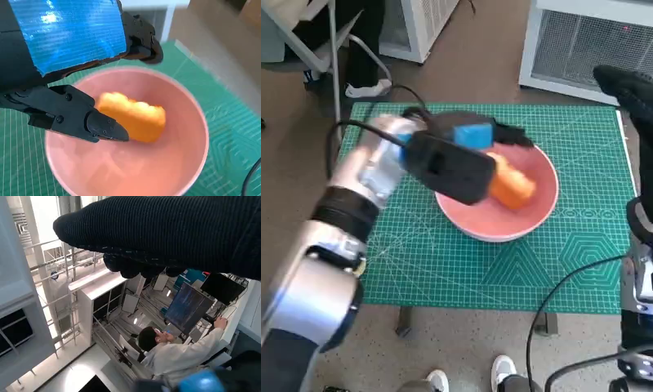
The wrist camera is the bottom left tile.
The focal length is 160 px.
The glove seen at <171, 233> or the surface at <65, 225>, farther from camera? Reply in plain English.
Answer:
Of the glove seen at <171, 233> and the surface at <65, 225>, the one with the larger depth is the surface at <65, 225>.
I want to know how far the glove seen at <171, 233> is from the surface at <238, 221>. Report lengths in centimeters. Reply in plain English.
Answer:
The straight-line distance between the glove seen at <171, 233> and the surface at <238, 221> is 2.2 cm.
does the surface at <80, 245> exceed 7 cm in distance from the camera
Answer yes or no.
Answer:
yes
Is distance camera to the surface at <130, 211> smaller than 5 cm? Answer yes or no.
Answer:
no
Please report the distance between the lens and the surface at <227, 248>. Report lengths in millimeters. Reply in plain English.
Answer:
The distance between the lens and the surface at <227, 248> is 57 mm.
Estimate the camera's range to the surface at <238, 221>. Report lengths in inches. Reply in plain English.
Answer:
From the viewpoint of this photo, the surface at <238, 221> is 2.1 in away.
